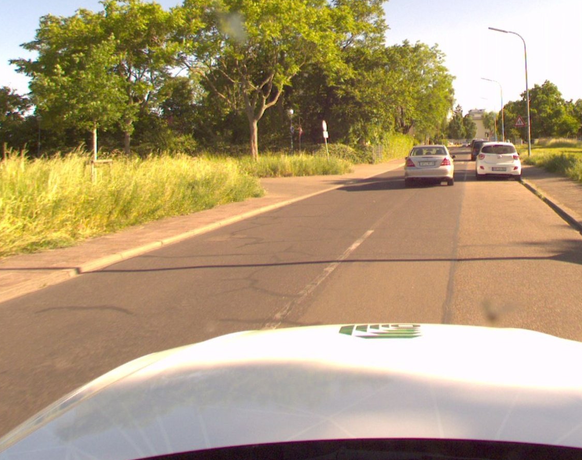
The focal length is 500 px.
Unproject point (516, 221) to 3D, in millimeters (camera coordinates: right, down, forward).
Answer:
(4272, -113, 9025)

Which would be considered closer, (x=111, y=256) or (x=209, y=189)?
(x=111, y=256)

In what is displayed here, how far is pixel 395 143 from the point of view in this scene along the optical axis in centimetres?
4695

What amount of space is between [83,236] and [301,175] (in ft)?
57.5

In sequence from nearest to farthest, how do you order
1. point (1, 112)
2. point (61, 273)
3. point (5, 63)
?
point (61, 273) → point (5, 63) → point (1, 112)

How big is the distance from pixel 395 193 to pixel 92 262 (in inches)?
394

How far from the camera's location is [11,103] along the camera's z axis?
39334mm

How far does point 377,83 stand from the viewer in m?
36.9

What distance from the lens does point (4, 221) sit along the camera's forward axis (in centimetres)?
880

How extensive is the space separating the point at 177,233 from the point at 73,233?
1.71 m

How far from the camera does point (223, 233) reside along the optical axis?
10.1m

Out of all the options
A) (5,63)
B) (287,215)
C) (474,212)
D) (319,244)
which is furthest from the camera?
(5,63)

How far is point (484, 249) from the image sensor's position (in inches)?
268

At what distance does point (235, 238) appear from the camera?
369 inches

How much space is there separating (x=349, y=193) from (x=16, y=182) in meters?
9.12

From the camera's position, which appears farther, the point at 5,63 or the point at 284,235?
the point at 5,63

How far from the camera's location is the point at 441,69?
177 ft

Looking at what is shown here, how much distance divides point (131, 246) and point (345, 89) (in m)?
26.9

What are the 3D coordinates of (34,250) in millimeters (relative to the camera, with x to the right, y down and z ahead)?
(-3883, 234, 8748)

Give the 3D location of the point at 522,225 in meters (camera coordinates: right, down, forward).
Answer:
(4.17, -0.03, 8.53)

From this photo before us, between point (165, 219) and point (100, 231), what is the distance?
1703 mm

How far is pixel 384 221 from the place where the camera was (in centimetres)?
972

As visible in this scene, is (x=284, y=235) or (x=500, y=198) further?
(x=500, y=198)
